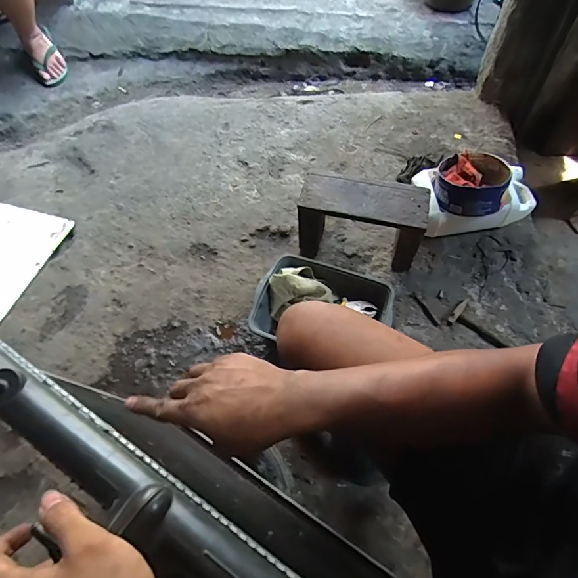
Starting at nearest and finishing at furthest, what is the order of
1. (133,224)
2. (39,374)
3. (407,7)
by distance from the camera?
(39,374) → (133,224) → (407,7)

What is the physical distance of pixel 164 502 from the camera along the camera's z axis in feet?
1.067

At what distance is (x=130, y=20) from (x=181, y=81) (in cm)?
30.4

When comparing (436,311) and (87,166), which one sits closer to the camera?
(436,311)

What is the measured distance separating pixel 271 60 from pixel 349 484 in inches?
60.94

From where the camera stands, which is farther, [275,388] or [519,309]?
[519,309]

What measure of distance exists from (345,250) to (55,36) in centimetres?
153.0

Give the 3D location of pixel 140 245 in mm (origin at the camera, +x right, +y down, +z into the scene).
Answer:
(-423, -125, 1191)

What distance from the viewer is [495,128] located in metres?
1.244

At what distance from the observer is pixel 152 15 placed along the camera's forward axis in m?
1.649

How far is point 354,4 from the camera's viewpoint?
5.321 ft

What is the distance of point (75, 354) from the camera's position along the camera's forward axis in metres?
1.044

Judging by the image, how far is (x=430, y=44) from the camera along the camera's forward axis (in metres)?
1.529

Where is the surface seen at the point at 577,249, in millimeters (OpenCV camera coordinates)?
(918, -126, 1200)

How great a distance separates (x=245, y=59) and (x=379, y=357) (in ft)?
5.144

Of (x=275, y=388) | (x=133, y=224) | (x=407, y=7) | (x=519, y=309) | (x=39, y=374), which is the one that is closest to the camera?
(x=275, y=388)

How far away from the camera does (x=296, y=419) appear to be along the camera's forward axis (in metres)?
0.351

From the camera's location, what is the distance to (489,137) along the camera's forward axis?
122.2 centimetres

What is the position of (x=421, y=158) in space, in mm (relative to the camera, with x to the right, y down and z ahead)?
(397, -388, 1167)

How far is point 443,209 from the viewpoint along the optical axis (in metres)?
0.993

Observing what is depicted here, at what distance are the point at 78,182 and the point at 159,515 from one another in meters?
1.314

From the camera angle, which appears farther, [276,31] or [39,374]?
[276,31]

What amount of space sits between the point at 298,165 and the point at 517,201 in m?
0.644
